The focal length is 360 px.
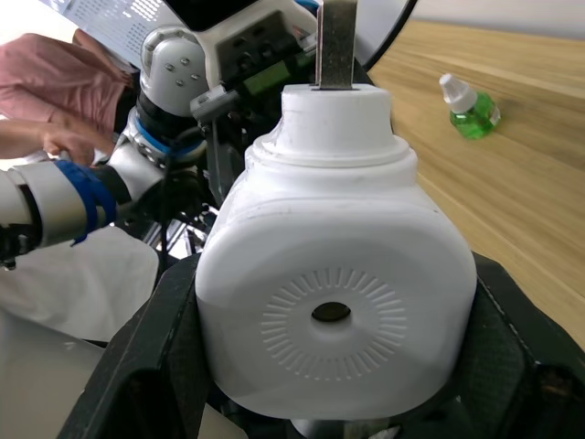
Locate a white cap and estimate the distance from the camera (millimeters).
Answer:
[454,90], 345 millimeters

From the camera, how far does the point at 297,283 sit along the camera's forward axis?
0.225 ft

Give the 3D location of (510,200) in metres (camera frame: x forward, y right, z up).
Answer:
(0.327, 0.203, 0.017)

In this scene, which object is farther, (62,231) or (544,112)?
(544,112)

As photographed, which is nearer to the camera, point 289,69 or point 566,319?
point 289,69

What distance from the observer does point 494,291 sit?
70 mm

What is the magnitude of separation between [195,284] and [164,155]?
9.42 inches

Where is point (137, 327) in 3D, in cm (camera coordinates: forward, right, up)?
(6.3, -2.8, -2.0)

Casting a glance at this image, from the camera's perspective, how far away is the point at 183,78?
240 millimetres

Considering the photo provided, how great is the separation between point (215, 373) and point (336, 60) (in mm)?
71

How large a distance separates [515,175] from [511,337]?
13.03 inches

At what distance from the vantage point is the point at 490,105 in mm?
370

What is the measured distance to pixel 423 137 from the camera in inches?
17.73

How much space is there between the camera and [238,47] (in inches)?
5.94

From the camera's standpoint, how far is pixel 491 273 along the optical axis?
0.076 meters

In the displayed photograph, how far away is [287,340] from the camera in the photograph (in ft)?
0.249

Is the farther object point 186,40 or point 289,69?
point 186,40

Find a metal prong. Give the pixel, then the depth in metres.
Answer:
(337, 41), 0.069 metres

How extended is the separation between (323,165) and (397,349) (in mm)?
43
